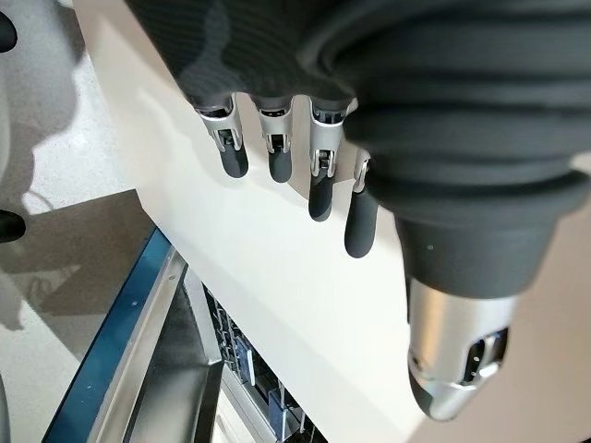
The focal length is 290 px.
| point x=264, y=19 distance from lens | 6.2 cm |
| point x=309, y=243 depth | 19.5 cm |
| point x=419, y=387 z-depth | 8.2 cm |
